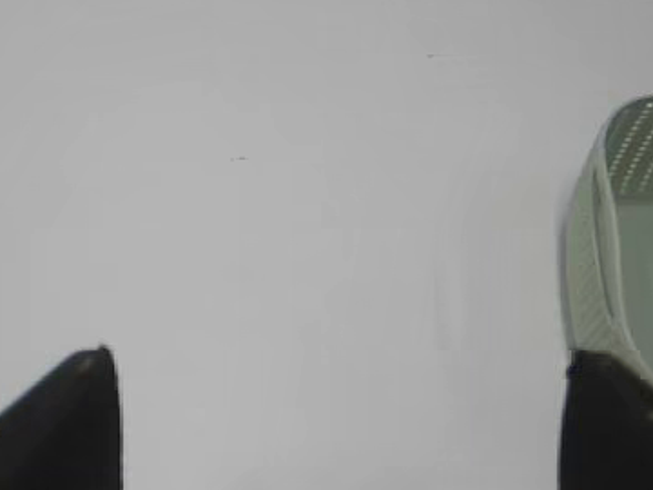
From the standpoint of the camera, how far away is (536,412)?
1.454 ft

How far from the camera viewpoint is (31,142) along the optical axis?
1.554 ft

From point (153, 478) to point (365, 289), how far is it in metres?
0.136

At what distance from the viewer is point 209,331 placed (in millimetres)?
443

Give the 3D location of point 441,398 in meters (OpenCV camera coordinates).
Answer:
(0.056, 0.074, 0.441)

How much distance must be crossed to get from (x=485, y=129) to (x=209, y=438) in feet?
0.745

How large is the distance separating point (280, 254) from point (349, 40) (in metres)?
0.144

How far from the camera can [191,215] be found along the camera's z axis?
46.6 centimetres

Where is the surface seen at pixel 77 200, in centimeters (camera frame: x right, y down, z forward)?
(-13.0, -2.3, 46.3)

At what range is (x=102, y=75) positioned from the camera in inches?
19.48

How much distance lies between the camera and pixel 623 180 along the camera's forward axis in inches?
19.32

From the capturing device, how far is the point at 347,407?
1.426 ft

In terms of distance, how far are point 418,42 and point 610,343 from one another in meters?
0.224

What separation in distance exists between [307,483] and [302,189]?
15.1 centimetres

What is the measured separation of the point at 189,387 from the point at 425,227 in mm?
148

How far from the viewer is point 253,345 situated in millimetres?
442

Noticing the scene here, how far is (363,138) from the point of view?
0.494 metres

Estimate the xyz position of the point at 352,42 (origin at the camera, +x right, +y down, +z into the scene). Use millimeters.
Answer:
(16, -120, 521)

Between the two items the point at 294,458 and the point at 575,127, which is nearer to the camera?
the point at 294,458
